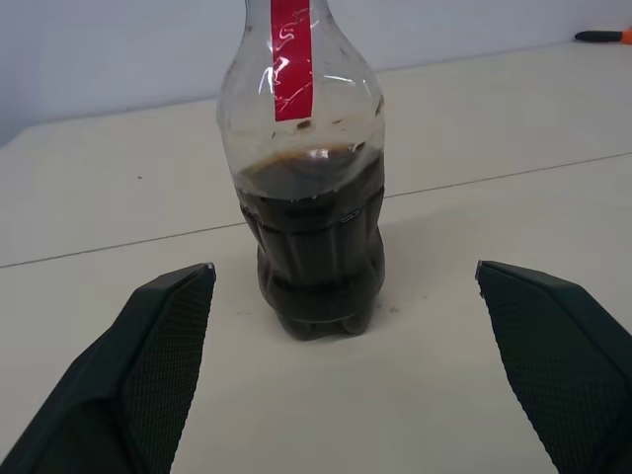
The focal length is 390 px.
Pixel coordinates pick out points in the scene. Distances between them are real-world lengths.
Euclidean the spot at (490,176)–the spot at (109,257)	12 in
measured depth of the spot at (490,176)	12 in
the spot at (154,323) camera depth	3 in
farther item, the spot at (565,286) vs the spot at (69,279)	the spot at (69,279)
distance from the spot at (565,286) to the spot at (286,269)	4 in
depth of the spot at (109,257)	11 in
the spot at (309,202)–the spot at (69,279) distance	9 in
